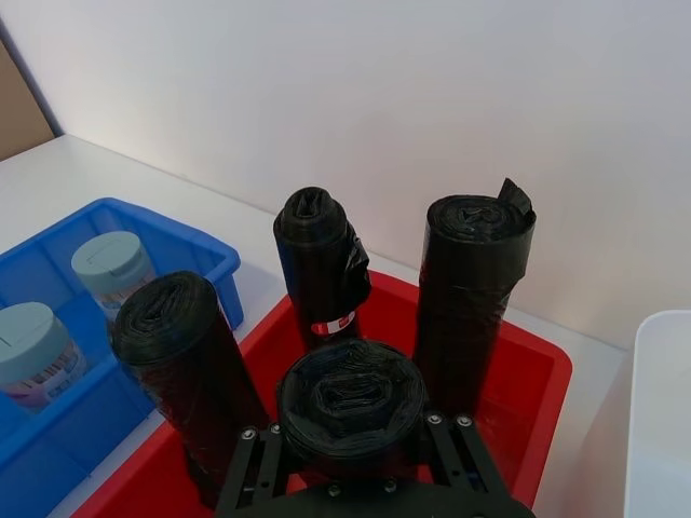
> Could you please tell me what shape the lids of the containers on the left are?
They are round.
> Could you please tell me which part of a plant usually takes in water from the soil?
A plant's roots usually take in water from the soil.
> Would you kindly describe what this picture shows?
A dark gripper is at a black roll in a red bin that holds other black rolls, with a blue bin of lidded containers to the left and a white bin to the right, all on a white surface against a pale wall.
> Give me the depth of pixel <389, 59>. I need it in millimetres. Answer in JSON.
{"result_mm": 292}
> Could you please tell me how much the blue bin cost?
Sorry, I can't tell from the photo.
